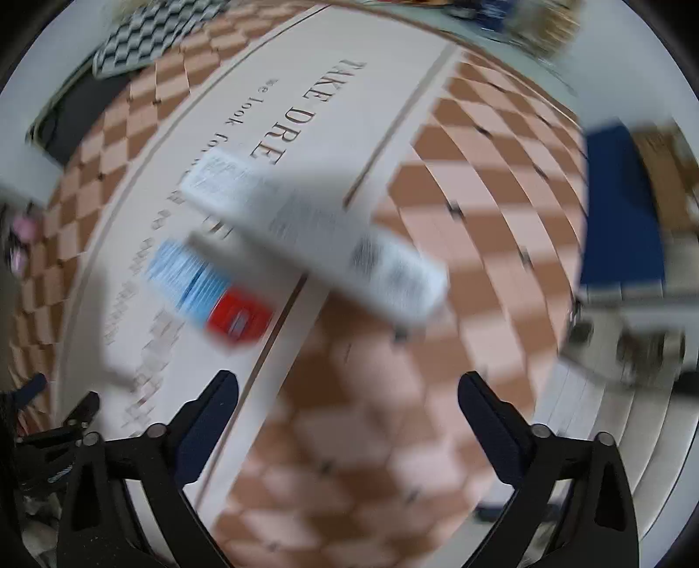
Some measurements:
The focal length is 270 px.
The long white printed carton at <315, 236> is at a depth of 0.20 meters.
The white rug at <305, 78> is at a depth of 0.25 meters.
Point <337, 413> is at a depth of 0.22 meters.
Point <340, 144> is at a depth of 0.24 meters.
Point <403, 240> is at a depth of 0.24 meters.
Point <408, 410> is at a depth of 0.22 meters.
